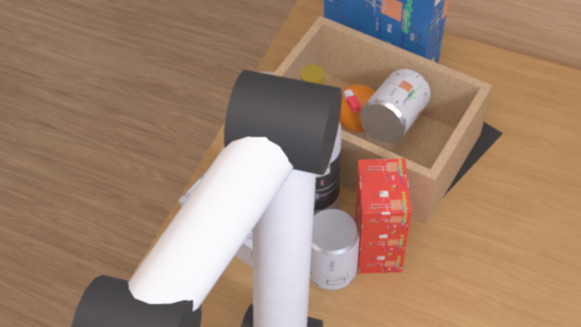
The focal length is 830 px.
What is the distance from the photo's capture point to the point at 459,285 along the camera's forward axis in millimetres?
1186

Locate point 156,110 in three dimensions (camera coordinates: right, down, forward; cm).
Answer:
(-38.8, -15.2, 238.3)

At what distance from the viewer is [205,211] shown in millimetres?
712

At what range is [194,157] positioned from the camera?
7.485ft

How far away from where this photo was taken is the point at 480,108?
123.6 centimetres

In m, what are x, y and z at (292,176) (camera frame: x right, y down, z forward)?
(0.001, 0.012, 0.762)

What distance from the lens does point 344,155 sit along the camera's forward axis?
122.6 cm

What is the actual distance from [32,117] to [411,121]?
1.47 meters

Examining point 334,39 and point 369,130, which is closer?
point 369,130

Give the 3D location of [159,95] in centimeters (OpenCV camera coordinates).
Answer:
(-38.2, -19.9, 241.5)

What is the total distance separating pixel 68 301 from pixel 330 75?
1.00m

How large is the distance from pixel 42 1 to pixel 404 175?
1.91m

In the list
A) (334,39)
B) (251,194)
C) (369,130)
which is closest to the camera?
(251,194)

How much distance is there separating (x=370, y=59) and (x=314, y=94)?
2.056 ft

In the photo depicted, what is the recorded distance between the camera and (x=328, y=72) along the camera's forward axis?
141.8 centimetres

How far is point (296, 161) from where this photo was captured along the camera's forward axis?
0.73 m

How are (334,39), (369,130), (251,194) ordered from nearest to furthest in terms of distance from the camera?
1. (251,194)
2. (369,130)
3. (334,39)

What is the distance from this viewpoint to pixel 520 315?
1.16m

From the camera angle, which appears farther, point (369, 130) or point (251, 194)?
point (369, 130)

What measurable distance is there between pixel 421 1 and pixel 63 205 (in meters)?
1.31

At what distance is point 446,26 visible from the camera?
173.7 cm

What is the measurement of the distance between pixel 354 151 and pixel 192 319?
536 mm
